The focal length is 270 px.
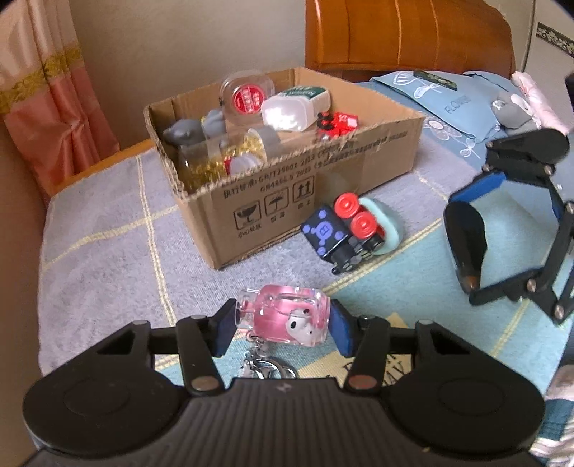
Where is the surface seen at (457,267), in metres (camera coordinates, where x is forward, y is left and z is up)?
(0.162, -0.126, -0.020)

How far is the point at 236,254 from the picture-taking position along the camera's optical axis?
205 mm

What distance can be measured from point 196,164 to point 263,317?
147mm

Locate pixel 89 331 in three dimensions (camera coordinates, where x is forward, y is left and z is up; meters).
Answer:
(0.164, 0.156, -0.073)

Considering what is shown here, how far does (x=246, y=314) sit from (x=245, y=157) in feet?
0.399

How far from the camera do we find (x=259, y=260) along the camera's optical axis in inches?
8.39

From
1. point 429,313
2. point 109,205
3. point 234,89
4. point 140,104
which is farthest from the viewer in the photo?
point 140,104

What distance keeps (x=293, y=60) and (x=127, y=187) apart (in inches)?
34.16

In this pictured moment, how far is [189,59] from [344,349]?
3.040ft

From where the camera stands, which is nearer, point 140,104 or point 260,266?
point 260,266

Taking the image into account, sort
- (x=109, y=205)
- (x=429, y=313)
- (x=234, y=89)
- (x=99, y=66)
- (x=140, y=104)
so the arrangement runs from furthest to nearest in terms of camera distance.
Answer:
1. (x=140, y=104)
2. (x=99, y=66)
3. (x=234, y=89)
4. (x=109, y=205)
5. (x=429, y=313)

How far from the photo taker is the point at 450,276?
199 mm

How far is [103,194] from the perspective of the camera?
0.894 feet

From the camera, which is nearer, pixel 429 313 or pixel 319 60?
pixel 429 313

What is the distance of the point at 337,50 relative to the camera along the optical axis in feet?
2.252

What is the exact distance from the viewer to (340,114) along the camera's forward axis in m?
0.285

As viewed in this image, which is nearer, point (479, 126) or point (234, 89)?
point (234, 89)

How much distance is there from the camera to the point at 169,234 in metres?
0.234

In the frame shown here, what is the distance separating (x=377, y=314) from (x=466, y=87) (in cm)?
98.1

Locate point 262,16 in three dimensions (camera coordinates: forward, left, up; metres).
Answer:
(0.671, 0.073, 0.765)

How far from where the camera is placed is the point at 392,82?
733 millimetres

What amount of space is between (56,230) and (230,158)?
0.779 feet

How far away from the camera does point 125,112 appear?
27.75 inches
